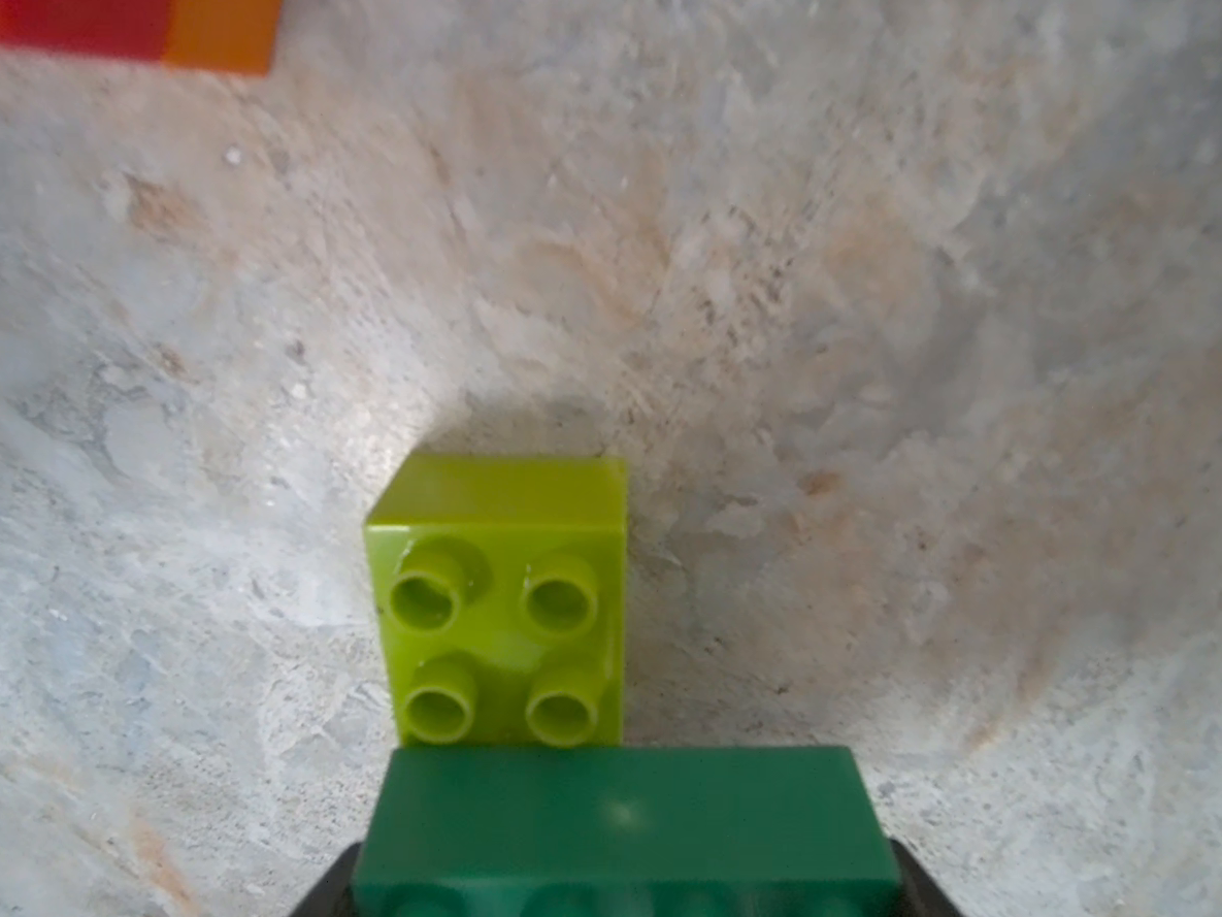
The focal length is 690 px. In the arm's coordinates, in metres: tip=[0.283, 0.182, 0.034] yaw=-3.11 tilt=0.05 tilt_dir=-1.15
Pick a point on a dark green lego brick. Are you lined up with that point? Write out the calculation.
Dark green lego brick: pixel (619, 892)
Going straight down, the gripper lands at: (614, 872)
Gap right in the image: about 0.001 m
Gap up in the image: about 0.015 m (as if seen from straight overhead; perspective puts the point's pixel below the landing spot)
Image right, in the arm's axes = (cos(yaw), sin(yaw)) = (cos(-3.11), sin(-3.11)) = (-1.000, -0.032)
Image up, in the arm's axes = (-sin(yaw), cos(yaw)) = (0.032, -1.000)
Move = gap right * image right + gap up * image up = 0.001 * (-1.000, -0.032) + 0.015 * (0.032, -1.000) = (-0.001, -0.015) m
Goal = tip + move = (0.283, 0.182) + (-0.001, -0.015) = (0.282, 0.167) m
Distance to move = sqrt((-0.001)^2 + (-0.015)^2) = 0.015 m
Lined up (within 0.02 m)? 0.015 < 0.02, so yes
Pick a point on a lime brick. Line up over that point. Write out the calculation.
Lime brick: pixel (508, 604)
Going straight down, the gripper lands at: (614, 872)
Gap right in the image: about -0.013 m
Gap up in the image: about 0.037 m
Image right, in the arm's axes = (cos(yaw), sin(yaw)) = (cos(-3.11), sin(-3.11)) = (-1.000, -0.032)
Image up, in the arm's axes = (-sin(yaw), cos(yaw)) = (0.032, -1.000)
Move = gap right * image right + gap up * image up = -0.013 * (-1.000, -0.032) + 0.037 * (0.032, -1.000) = (0.014, -0.037) m
Goal = tip + move = (0.283, 0.182) + (0.014, -0.037) = (0.297, 0.145) m
Distance to move = sqrt(0.014^2 + (-0.037)^2) = 0.040 m
Lined up before the move (within 0.02 m)? 0.040 >= 0.02, so no
